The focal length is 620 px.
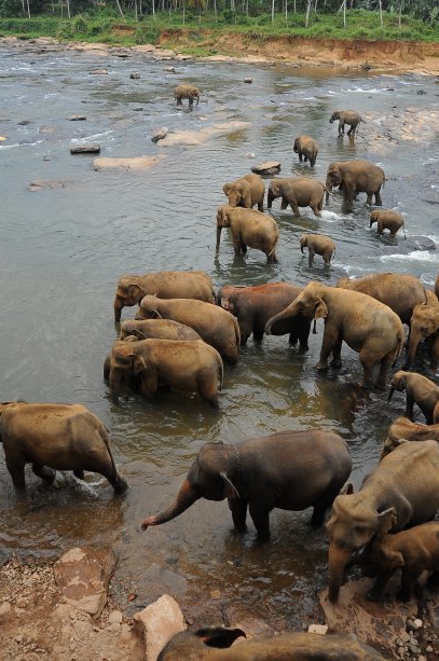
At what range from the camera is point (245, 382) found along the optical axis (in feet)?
30.0

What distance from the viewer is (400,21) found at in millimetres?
58220

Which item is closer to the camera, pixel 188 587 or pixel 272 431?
pixel 188 587

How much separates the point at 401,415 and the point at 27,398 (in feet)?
17.0

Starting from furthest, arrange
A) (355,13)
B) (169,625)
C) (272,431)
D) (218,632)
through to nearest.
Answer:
(355,13) > (272,431) > (169,625) > (218,632)

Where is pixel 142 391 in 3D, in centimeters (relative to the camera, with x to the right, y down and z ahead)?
(-103, 83, 851)

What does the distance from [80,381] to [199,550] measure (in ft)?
12.6

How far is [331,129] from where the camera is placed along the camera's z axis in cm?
2683

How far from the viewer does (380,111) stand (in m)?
31.1

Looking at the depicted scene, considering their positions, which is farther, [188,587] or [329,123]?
[329,123]

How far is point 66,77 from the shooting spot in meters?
43.3

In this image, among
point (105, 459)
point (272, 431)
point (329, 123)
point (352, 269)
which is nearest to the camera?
point (105, 459)

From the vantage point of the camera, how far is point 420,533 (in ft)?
17.3

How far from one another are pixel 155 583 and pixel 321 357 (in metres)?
4.49

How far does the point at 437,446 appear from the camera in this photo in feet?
19.9

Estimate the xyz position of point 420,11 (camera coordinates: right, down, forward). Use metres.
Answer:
(21.21, -33.73, 64.20)

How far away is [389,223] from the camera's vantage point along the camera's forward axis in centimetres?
1471

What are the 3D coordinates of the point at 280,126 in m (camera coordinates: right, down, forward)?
(2.72, -9.01, 27.16)

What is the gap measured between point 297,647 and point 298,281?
8.98 metres

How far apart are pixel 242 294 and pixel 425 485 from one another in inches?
185

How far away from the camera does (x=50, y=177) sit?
777 inches

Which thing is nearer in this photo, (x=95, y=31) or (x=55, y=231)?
(x=55, y=231)

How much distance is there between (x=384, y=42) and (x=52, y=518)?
5679cm
